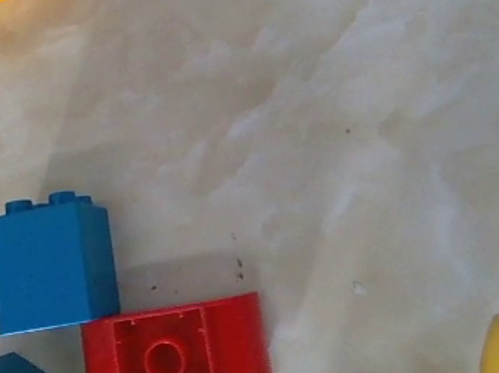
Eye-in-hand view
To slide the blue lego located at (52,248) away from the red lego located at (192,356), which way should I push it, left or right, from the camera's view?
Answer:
left
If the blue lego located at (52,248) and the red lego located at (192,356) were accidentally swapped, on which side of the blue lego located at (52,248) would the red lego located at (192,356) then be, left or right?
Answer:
left
